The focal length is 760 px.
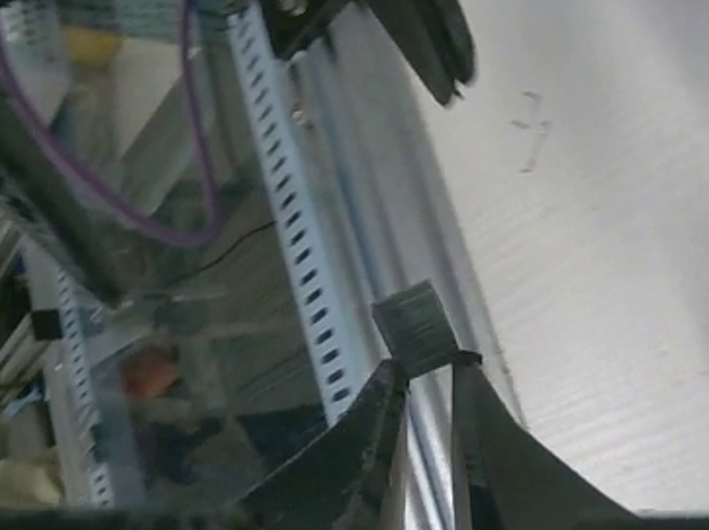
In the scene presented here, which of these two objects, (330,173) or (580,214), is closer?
(580,214)

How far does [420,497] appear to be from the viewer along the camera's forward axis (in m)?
0.345

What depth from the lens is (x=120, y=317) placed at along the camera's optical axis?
24.72 inches

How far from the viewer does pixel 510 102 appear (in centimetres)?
29.3

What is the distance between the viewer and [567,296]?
274 millimetres

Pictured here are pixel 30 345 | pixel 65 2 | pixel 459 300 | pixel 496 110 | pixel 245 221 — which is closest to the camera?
pixel 496 110

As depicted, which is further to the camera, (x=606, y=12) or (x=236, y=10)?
(x=236, y=10)

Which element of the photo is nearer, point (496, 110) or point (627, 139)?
point (627, 139)

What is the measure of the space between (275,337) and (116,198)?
0.832ft

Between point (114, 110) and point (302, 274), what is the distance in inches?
11.39

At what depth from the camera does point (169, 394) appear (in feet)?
1.827

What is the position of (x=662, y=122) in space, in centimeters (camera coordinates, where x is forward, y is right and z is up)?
(24.1, 10.1, 4.7)

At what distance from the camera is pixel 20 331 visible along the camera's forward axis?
72.1 centimetres

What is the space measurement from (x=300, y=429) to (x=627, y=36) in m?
0.270

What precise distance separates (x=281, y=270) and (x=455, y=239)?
0.454 feet

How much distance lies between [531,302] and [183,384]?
31.9 cm

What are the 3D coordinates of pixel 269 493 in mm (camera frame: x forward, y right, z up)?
(83, -9, -25)

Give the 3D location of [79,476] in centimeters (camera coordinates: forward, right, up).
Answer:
(71.0, -24.6, -19.1)

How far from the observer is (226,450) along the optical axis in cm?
49.2

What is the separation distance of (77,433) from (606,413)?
57.0cm

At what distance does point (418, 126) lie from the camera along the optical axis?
335 mm

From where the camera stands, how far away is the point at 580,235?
26.8 centimetres

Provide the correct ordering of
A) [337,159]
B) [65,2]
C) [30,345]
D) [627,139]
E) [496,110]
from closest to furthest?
[627,139]
[496,110]
[337,159]
[65,2]
[30,345]
